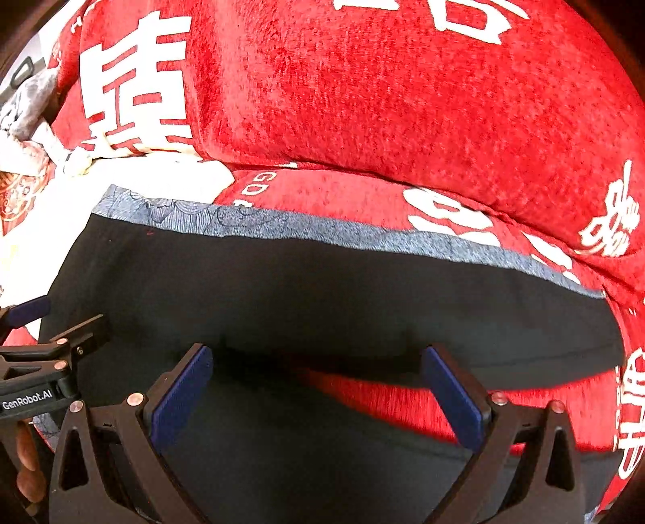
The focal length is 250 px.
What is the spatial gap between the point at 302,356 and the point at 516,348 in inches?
7.26

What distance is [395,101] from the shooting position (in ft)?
0.679

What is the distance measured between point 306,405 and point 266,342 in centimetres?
5.2

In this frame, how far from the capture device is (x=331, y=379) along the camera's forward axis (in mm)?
157

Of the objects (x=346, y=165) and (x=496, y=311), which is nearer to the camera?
(x=496, y=311)

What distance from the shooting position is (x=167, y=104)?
0.899ft

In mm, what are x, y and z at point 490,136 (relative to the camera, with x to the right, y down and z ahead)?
(192, -153, 192)

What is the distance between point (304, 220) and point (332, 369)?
146 millimetres

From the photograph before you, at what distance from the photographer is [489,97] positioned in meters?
0.163

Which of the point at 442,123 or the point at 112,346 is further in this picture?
the point at 442,123

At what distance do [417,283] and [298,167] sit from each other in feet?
0.778

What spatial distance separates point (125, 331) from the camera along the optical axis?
0.164 metres

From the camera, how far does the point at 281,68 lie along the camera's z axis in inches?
8.38

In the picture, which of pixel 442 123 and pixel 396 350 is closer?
pixel 396 350

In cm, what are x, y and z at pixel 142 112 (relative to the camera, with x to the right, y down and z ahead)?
(-30.3, -28.1, 28.1)

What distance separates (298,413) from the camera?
14.0cm

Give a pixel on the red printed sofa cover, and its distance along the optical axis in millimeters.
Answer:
(363,101), 218 millimeters

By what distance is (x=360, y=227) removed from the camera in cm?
23.5
